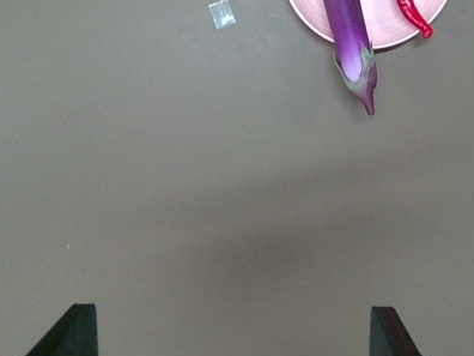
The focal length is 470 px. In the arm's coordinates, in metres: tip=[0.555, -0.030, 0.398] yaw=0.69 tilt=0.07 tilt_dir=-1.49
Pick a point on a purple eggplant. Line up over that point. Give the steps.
Purple eggplant: at (354, 59)
Going straight down, the gripper lands at: (270, 141)
Error right in the image ≈ 0.092 m
Error up in the image ≈ 0.095 m
Image right, in the arm's axes = (cos(yaw), sin(yaw)) = (cos(0.69), sin(0.69)) = (0.771, 0.637)
Image up, in the arm's axes = (-sin(yaw), cos(yaw)) = (-0.637, 0.771)
Move = error right × image right + error up × image up = 0.092 × (0.771, 0.637) + 0.095 × (-0.637, 0.771) = (0.010, 0.132) m
New position = tip + move = (0.555, -0.030) + (0.010, 0.132) = (0.565, 0.102) m
Distance to move = √(0.010² + 0.132²) = 0.132 m
Lined up already (within 0.02 m)? 0.132 ≥ 0.02, so no
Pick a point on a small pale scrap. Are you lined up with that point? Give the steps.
Small pale scrap: at (222, 13)
Going straight down, the gripper lands at: (270, 141)
Error right in the image ≈ -0.054 m
Error up in the image ≈ 0.152 m
Image right, in the arm's axes = (cos(yaw), sin(yaw)) = (cos(0.69), sin(0.69)) = (0.771, 0.637)
Image up, in the arm's axes = (-sin(yaw), cos(yaw)) = (-0.637, 0.771)
Move = error right × image right + error up × image up = -0.054 × (0.771, 0.637) + 0.152 × (-0.637, 0.771) = (-0.138, 0.083) m
New position = tip + move = (0.555, -0.030) + (-0.138, 0.083) = (0.417, 0.053) m
Distance to move = √((-0.138)² + 0.083²) = 0.161 m
Lined up (within 0.02 m)? 0.161 ≥ 0.02, so no
